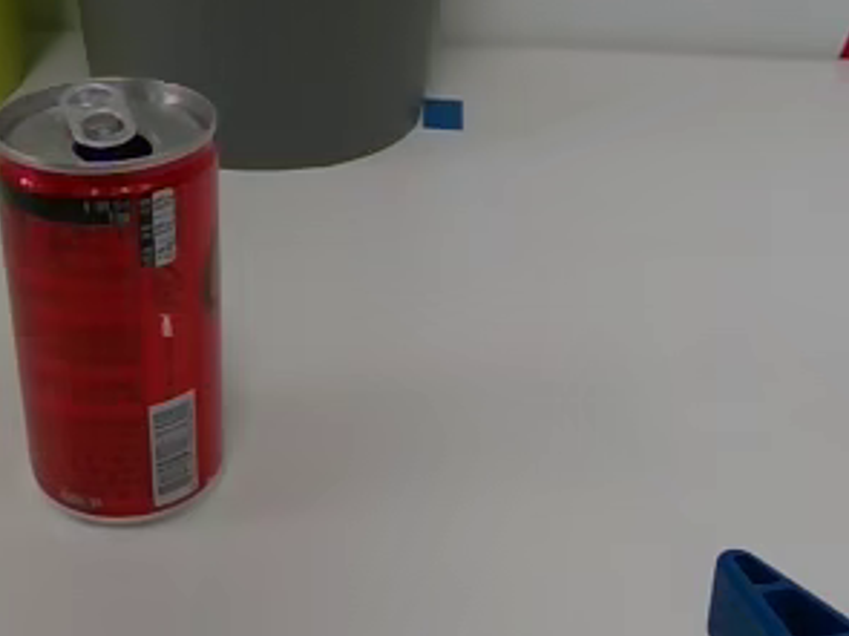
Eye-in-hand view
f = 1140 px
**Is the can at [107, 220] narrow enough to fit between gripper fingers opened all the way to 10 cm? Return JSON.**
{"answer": true}

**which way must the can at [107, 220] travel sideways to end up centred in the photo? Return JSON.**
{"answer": "right"}

